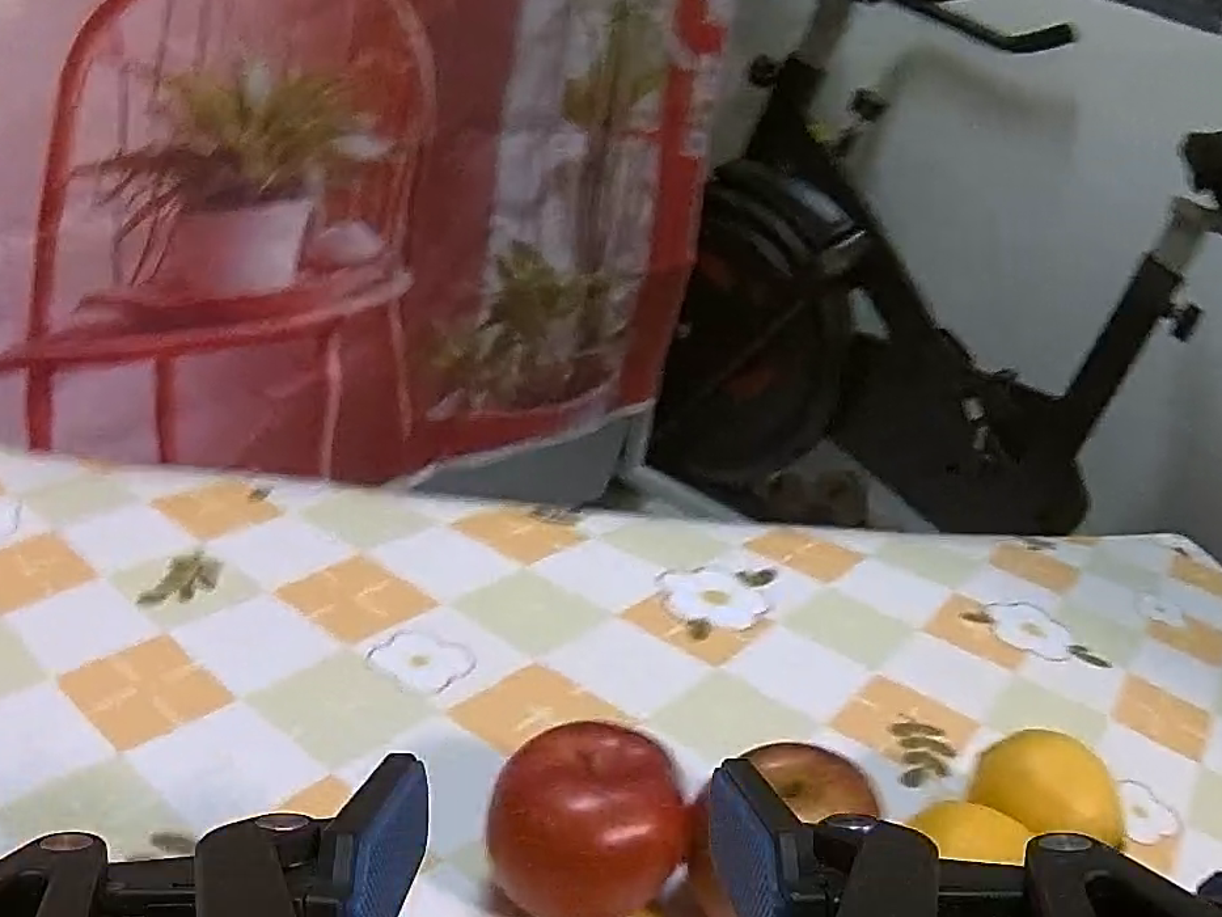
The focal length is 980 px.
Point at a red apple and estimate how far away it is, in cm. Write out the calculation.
Location: (586, 818)
Opposite edges: (487, 825), (685, 825)
Apparent span = 685 - 487 = 198 px
Actual span ≈ 5.8 cm
Depth = focal length · actual span / apparent span = 980 · 5.8 / 198 = 28.7 cm
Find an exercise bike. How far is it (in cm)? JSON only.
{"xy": [776, 368], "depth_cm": 142.7}
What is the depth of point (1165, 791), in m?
0.382
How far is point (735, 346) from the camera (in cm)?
144.3
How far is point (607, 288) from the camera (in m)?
1.270
